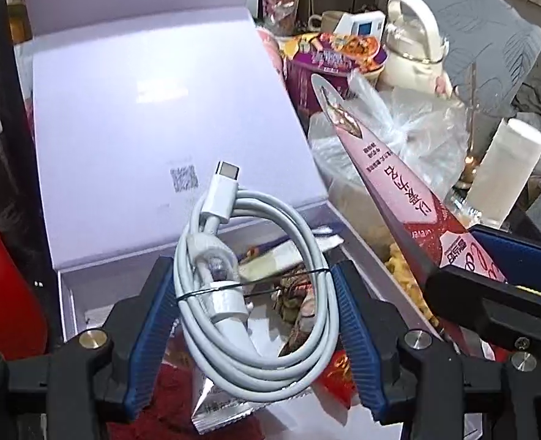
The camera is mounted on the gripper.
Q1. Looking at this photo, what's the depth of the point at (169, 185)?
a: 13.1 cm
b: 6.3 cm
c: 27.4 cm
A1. c

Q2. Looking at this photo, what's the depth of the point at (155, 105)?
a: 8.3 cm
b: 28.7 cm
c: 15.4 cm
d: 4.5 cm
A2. b

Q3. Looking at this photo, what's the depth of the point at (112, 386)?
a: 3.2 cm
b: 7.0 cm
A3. b

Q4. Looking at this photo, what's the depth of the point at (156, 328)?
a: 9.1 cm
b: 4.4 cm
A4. a

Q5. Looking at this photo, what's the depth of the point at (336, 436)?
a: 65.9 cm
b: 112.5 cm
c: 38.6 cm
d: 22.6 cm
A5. d

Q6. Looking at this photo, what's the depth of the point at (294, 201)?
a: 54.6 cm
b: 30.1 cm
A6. b

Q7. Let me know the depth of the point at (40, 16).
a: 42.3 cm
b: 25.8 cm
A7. b

